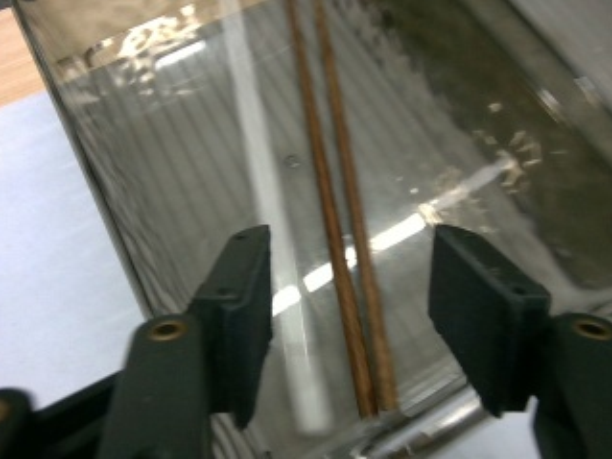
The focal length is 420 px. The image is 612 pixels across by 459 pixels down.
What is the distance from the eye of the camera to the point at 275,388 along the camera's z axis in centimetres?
18.2

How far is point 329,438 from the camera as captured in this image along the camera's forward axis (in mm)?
176

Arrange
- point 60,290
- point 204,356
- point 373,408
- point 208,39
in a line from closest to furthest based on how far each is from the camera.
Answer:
point 204,356 → point 373,408 → point 60,290 → point 208,39

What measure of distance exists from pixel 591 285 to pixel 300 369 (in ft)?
0.477

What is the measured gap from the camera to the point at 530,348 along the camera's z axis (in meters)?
0.071

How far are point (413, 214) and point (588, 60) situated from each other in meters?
0.148

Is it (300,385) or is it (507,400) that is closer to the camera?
(507,400)

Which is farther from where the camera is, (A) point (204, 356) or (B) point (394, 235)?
(B) point (394, 235)

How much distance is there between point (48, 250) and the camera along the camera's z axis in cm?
20.9

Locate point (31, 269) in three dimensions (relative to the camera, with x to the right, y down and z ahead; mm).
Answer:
(-134, 20, 206)

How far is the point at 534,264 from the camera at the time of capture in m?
0.201

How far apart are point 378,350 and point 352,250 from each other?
0.048m

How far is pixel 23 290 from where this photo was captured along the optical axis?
0.202 metres

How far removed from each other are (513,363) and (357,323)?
123 millimetres

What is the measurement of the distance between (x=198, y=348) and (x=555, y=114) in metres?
0.240

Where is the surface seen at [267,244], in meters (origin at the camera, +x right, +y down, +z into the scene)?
(-0.009, 0.004, 0.095)

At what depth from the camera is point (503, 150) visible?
0.220 meters

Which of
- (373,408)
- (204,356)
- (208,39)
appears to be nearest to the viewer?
(204,356)

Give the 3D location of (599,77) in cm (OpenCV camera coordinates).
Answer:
(17.1, -8.8, 23.5)

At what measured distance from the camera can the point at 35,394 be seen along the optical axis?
18.6 cm

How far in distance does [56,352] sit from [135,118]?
4.93 inches

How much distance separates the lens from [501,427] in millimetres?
179

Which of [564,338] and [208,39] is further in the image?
[208,39]
